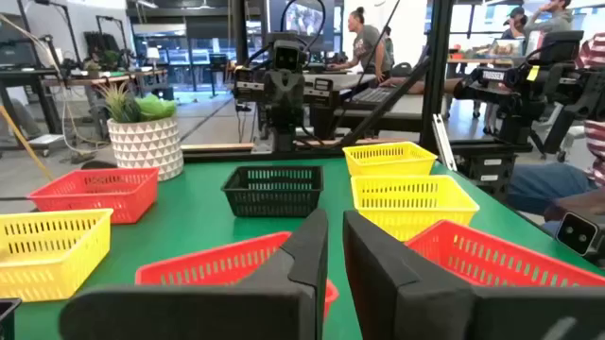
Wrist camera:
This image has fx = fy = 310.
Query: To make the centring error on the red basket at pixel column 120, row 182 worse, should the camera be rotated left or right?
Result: Right.
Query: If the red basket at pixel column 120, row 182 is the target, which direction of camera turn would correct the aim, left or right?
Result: Left.
